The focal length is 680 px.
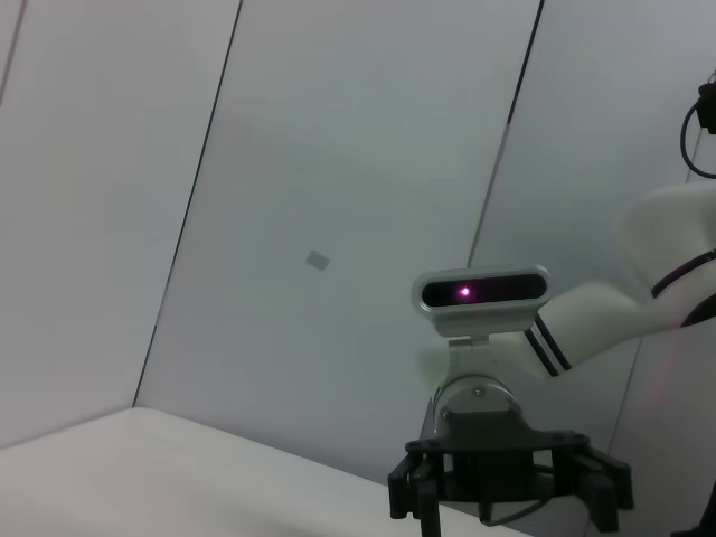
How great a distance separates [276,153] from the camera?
2.865 ft

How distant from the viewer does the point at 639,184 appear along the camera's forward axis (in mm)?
867

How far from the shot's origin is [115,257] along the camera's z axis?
0.76 m

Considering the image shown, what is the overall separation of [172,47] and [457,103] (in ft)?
1.14

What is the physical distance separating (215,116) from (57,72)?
290 millimetres

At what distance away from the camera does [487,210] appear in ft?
2.88

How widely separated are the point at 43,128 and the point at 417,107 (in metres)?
0.45

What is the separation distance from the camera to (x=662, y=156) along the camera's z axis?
2.836 ft

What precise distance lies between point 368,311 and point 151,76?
0.38 m

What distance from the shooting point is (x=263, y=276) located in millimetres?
880

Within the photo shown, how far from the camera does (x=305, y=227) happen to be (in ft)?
2.87

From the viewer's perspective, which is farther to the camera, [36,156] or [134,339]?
[134,339]

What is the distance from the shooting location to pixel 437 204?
0.87 meters

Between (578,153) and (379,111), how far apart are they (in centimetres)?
25.8

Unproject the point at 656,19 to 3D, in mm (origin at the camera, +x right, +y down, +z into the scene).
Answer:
(379, -313, 854)

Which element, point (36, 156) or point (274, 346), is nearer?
point (36, 156)

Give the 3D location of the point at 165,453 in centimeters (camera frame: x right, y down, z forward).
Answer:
(-21.0, 20.6, 77.6)

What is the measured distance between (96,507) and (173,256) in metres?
0.35

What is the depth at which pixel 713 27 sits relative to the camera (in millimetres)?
852

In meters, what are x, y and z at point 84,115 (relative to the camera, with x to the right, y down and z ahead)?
(-0.249, -0.146, 0.645)
